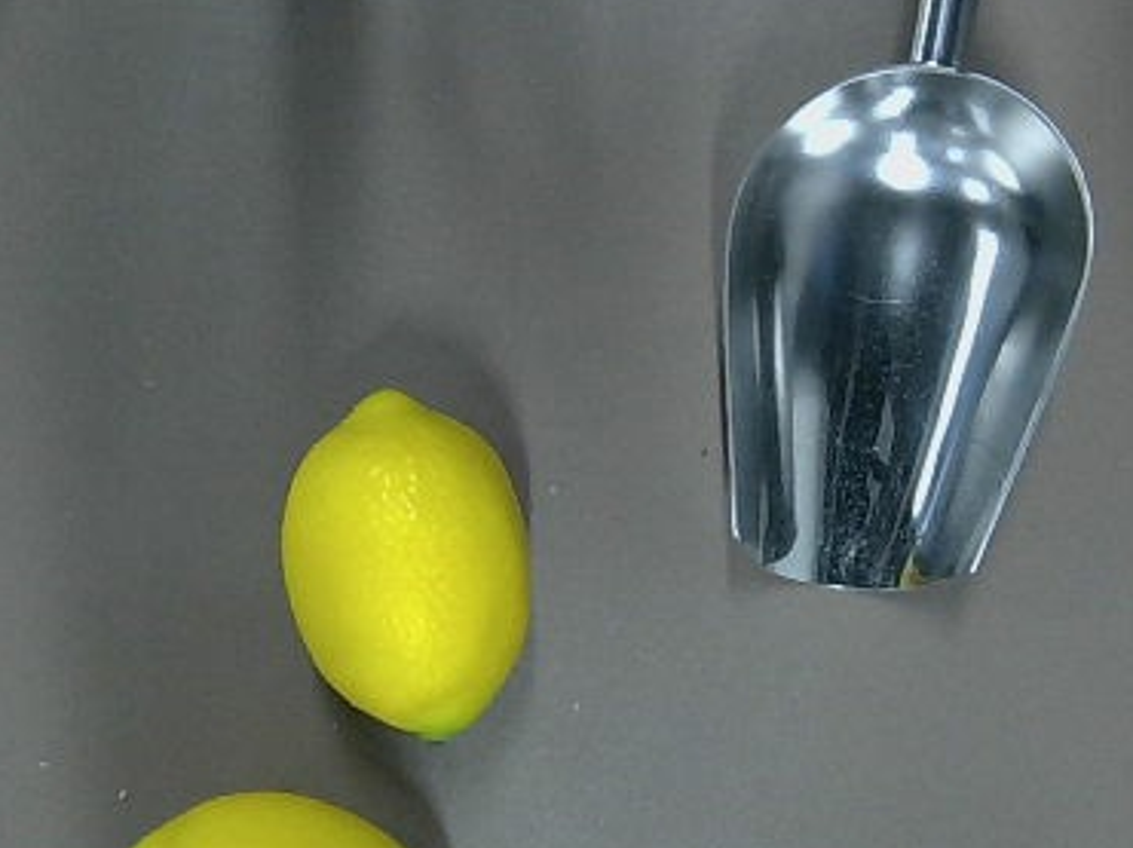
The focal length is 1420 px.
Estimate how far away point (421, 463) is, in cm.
36.2
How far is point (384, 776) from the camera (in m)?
0.41
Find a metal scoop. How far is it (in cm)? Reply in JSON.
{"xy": [914, 221], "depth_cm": 37.9}
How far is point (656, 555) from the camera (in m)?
0.42
